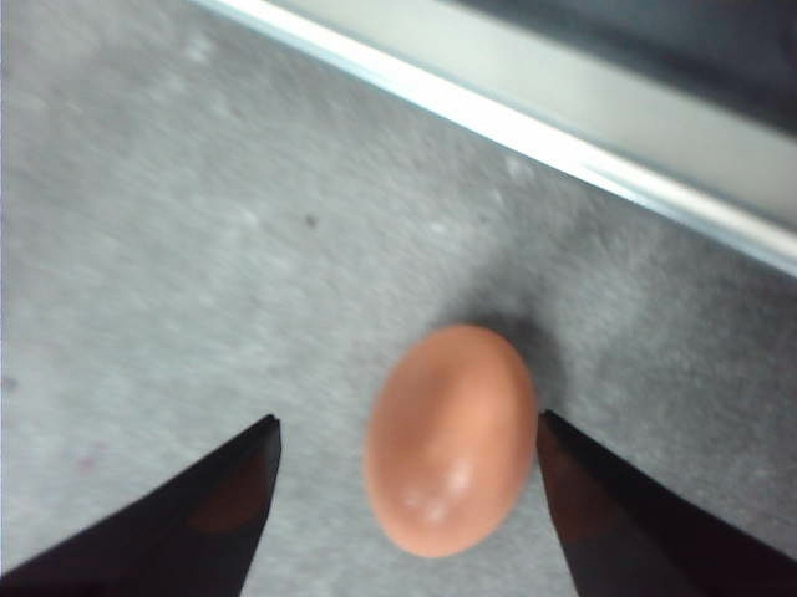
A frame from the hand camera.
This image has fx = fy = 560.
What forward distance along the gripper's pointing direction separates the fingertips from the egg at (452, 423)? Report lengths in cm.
About 0.9 cm.
